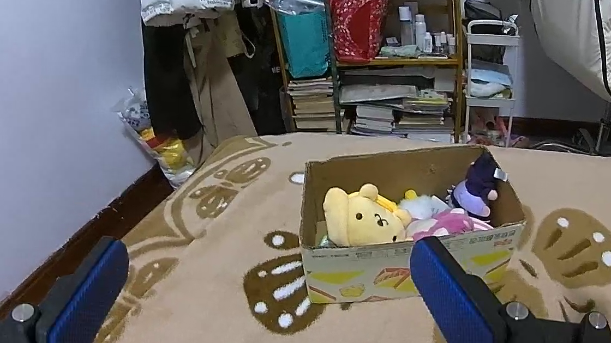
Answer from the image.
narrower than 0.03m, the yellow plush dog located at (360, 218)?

nope

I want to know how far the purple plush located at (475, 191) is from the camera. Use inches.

13.9in

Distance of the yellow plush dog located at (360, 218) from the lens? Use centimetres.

31.1cm

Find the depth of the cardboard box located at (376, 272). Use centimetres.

31.5cm

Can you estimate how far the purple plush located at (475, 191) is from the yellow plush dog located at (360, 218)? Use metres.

0.170m

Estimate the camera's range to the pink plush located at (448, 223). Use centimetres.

30.7cm

